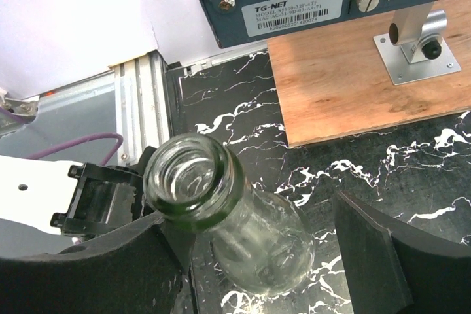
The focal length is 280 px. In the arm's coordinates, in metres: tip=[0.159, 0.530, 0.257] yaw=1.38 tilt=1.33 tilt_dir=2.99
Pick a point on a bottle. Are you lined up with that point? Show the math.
Bottle: at (205, 196)
Where the gripper would land if lowered straight down: (293, 256)
Gap right in the image ≈ -0.009 m
Gap up in the image ≈ -0.023 m, ignoring height (the point only appears above the landing spot because of the viewpoint)
Image right, in the arm's axes = (cos(yaw), sin(yaw)) = (cos(1.38), sin(1.38)) = (0.190, 0.982)
Image up, in the arm's axes = (-sin(yaw), cos(yaw)) = (-0.982, 0.190)
Move = gap right × image right + gap up × image up = -0.009 × (0.190, 0.982) + (-0.023) × (-0.982, 0.190) = (0.021, -0.013) m
Target = tip + move = (0.159, 0.530) + (0.021, -0.013) = (0.180, 0.517) m
Distance to move = √(0.021² + (-0.013)²) = 0.025 m
Lined up (within 0.02 m)? 0.025 ≥ 0.02, so no
